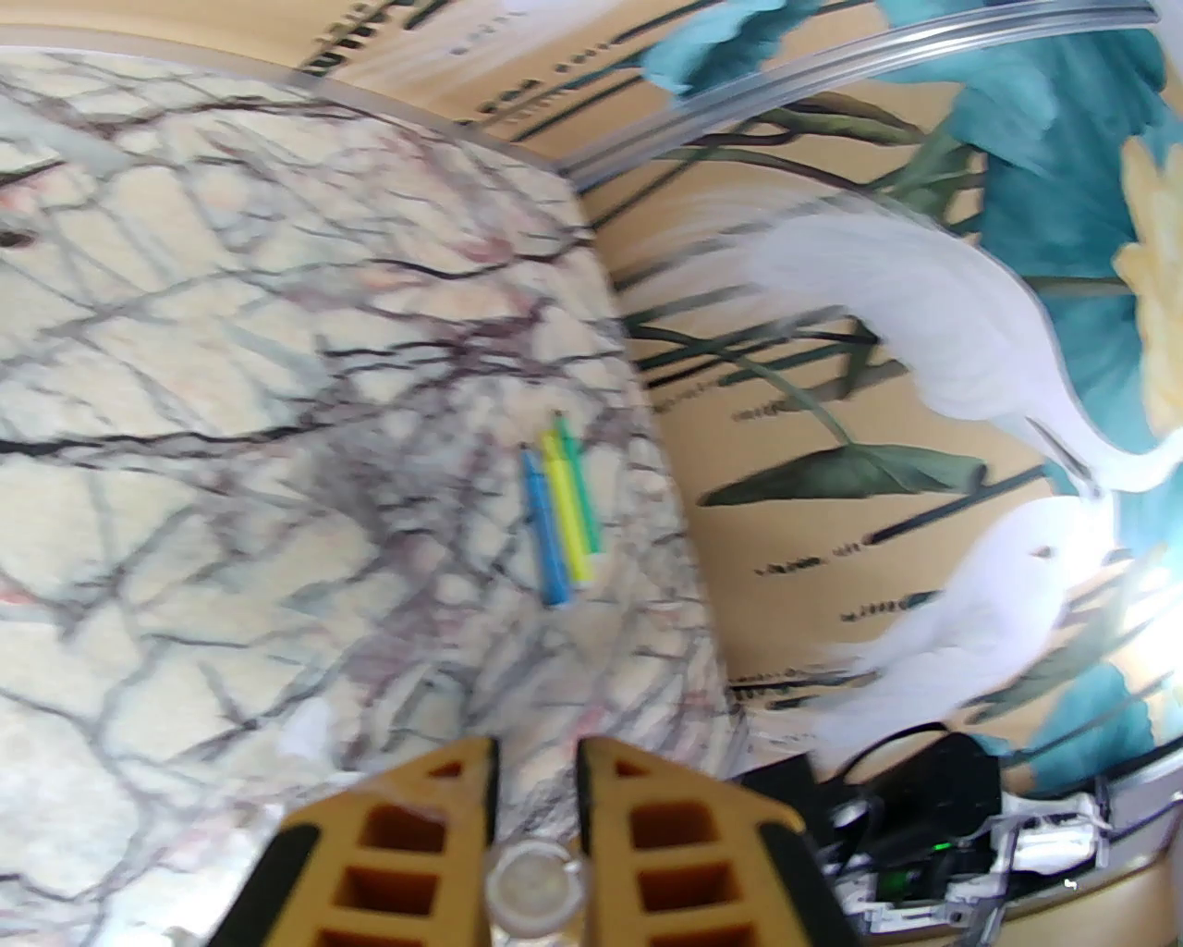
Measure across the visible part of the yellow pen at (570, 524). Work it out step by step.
Real span ~ 12.1 cm
Edge pixels: (547, 430), (585, 585)
Span in the image = sqrt((585 - 547)**2 + (585 - 430)**2) = 160 px
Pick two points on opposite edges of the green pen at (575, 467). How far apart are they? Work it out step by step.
Real span ~ 11.7 cm
Edge pixels: (560, 411), (598, 553)
Span in the image = sqrt((598 - 560)**2 + (553 - 411)**2) = 147 px
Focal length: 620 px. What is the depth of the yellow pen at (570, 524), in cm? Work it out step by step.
Distance = focal length * real span / span in the image = 620 * 12.1 / 160 = 46.9 cm
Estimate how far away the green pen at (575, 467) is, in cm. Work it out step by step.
Distance = focal length * real span / span in the image = 620 * 11.7 / 147 = 49.3 cm
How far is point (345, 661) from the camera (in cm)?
27.9
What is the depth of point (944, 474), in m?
0.582
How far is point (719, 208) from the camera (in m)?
0.652
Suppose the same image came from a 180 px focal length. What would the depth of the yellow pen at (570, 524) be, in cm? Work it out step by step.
Distance = focal length * real span / span in the image = 180 * 12.1 / 160 = 13.6 cm
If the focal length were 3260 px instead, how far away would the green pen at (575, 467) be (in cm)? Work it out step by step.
Distance = focal length * real span / span in the image = 3260 * 11.7 / 147 = 259.5 cm
